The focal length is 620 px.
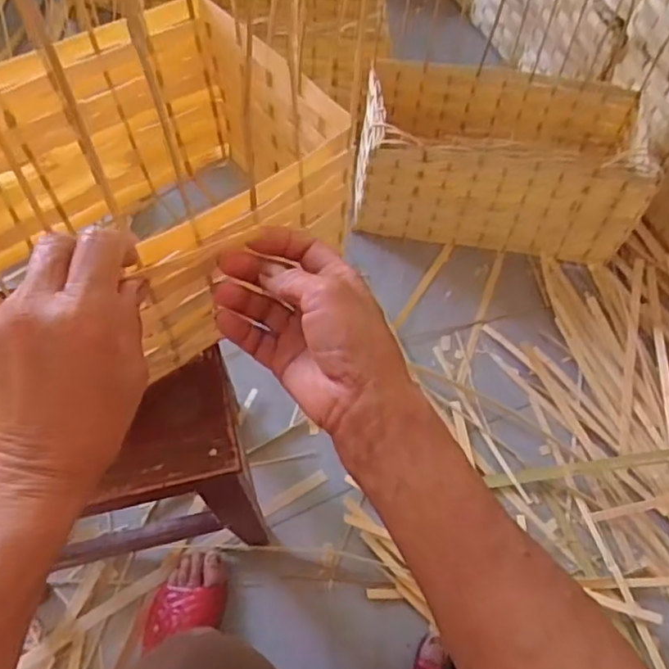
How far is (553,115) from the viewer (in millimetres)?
1066

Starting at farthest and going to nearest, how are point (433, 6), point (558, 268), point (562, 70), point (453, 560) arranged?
point (433, 6), point (562, 70), point (558, 268), point (453, 560)

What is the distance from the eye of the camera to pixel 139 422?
509mm

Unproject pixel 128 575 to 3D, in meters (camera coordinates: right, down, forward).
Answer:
(-0.271, 0.316, 0.802)

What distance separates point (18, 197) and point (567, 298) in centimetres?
79.7

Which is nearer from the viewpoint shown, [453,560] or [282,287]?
[453,560]

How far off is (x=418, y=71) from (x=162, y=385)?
28.83 inches

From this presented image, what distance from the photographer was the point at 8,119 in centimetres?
47.3

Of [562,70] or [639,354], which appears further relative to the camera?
[562,70]

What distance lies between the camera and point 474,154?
3.017ft

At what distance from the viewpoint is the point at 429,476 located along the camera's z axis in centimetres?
31.8

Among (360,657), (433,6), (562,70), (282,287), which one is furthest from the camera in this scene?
(433,6)

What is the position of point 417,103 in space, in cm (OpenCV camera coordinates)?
(13.9, -38.9, 106.9)

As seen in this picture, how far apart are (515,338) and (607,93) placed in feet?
1.40

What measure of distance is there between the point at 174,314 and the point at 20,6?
1.22 meters

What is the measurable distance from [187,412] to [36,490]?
23.1 centimetres

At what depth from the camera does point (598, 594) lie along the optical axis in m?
0.81

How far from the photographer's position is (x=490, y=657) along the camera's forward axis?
11.47 inches

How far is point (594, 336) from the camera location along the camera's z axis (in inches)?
38.73

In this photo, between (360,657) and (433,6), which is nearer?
(360,657)

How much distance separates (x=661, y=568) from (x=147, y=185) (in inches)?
31.43

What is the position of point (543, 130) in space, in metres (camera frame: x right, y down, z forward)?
(0.358, -0.349, 1.092)

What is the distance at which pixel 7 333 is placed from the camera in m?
0.28
